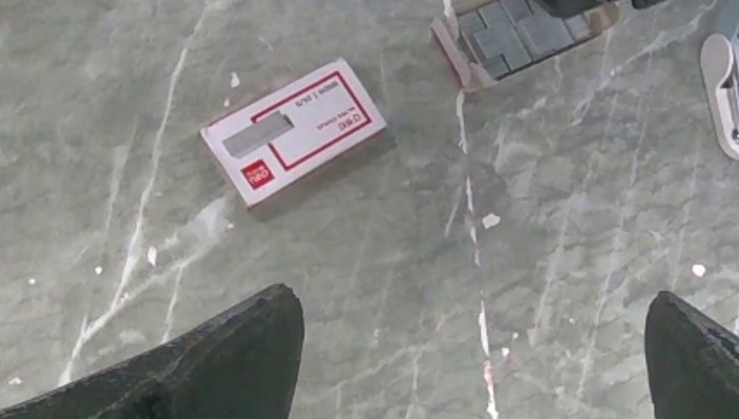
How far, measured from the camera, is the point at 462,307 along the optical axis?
1.097ft

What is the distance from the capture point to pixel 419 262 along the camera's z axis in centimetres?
33.6

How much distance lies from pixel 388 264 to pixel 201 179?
86mm

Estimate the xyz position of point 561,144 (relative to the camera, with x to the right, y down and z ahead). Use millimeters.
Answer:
(95, -32, 358)

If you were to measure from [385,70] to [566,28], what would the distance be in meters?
0.09

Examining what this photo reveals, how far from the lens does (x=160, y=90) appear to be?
33.4 cm

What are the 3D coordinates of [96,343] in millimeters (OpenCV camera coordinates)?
(-103, 52, 310)

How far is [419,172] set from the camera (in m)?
0.34

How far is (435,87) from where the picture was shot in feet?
1.16

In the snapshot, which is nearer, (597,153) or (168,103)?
(168,103)

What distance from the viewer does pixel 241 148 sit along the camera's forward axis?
31.8 centimetres

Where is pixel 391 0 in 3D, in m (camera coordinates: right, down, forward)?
(0.012, -0.099, 0.359)

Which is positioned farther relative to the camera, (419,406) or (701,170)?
(701,170)

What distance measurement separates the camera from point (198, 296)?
31.9 cm

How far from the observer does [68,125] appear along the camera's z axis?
12.81 inches

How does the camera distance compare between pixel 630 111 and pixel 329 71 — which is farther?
pixel 630 111

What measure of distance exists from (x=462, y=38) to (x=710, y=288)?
175mm

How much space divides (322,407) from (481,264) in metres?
0.09

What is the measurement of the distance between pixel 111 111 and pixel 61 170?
0.03m

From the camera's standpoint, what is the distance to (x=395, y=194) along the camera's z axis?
34.0cm

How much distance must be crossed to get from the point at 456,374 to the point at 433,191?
3.27 inches
